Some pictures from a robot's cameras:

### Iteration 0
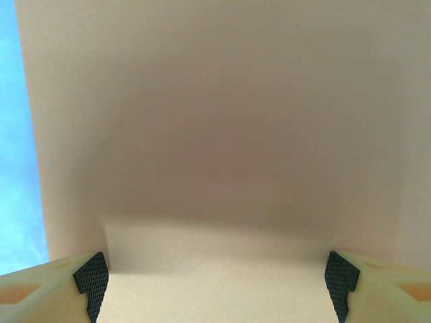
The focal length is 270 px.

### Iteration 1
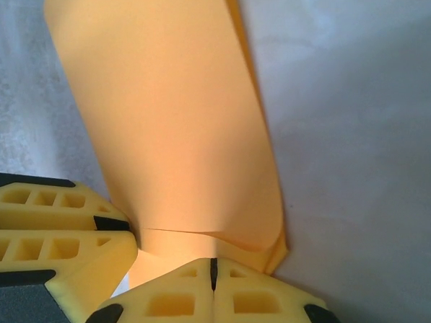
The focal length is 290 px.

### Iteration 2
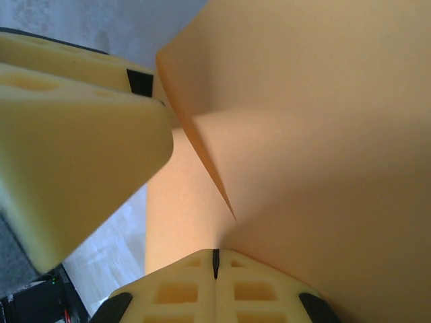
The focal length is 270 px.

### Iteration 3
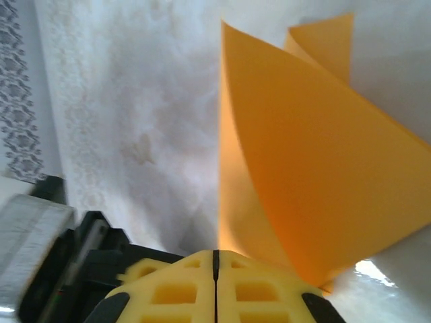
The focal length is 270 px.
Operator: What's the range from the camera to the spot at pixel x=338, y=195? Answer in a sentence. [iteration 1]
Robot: It's 6.1 centimeters away.
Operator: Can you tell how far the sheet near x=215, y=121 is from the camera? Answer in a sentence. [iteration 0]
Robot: I'd estimate 8.2 centimeters.
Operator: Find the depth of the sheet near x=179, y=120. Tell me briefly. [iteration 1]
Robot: Close to 9.2 centimeters.
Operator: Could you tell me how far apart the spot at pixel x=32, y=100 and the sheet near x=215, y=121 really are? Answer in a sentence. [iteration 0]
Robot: It's about 5.7 centimeters.
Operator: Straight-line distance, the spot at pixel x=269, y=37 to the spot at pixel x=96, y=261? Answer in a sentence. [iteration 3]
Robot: It comes to 14.5 centimeters.
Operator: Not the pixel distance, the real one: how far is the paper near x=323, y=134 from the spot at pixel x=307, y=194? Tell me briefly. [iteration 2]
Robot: Best guess: 1.5 centimeters.
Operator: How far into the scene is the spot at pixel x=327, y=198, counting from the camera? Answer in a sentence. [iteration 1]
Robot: I'd estimate 6.3 centimeters.
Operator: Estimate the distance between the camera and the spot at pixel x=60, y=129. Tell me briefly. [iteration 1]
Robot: 17.5 centimeters.
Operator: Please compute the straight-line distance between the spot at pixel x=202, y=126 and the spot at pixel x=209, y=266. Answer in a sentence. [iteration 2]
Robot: It's about 4.4 centimeters.
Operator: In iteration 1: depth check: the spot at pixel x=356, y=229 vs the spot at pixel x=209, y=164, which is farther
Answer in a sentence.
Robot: The spot at pixel x=209, y=164 is farther.
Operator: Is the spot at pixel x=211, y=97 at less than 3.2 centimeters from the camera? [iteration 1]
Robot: No
